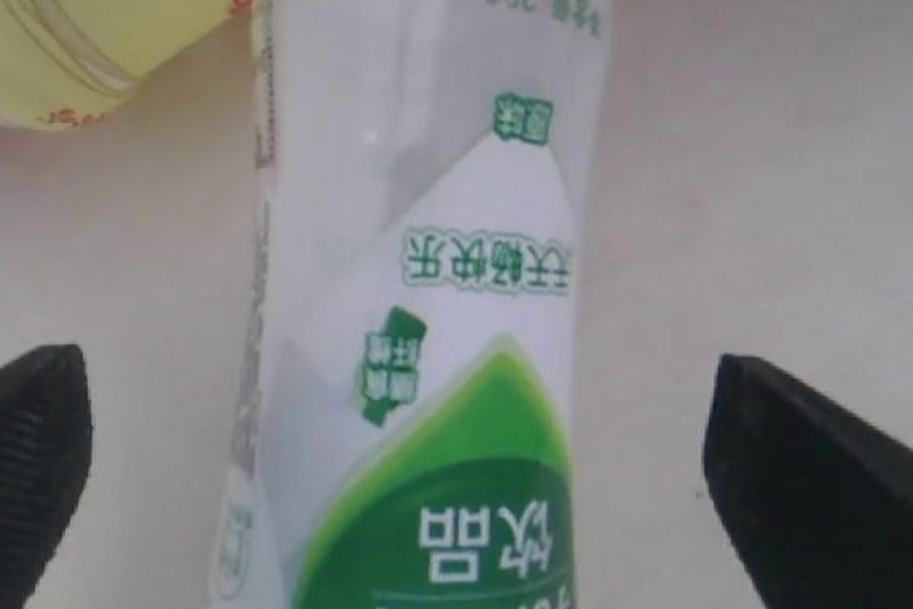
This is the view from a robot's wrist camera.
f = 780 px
**Question:** what depth is the bottle at pixel (400,474) at
Answer in cm. No need to be exact.
**Answer:** 11 centimetres

